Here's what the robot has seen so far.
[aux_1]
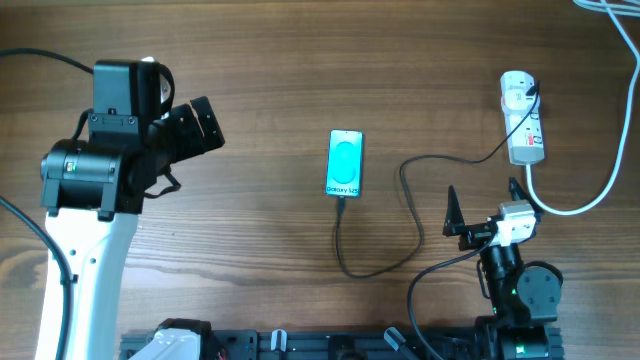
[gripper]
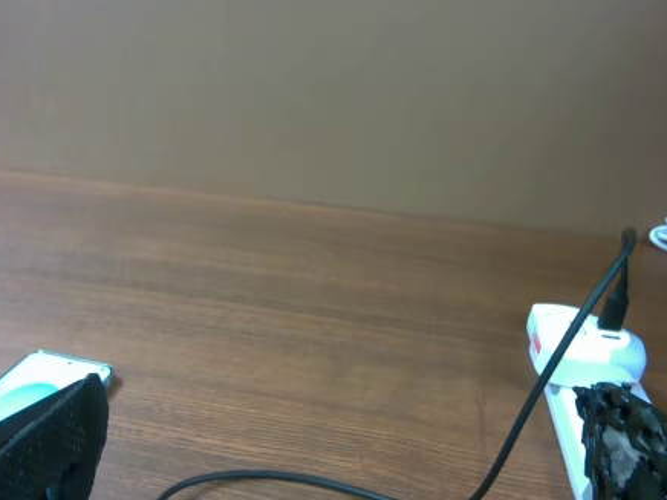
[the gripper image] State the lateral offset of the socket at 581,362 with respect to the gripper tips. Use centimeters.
right by 15.6 cm

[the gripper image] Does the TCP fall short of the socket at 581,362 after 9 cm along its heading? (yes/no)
yes

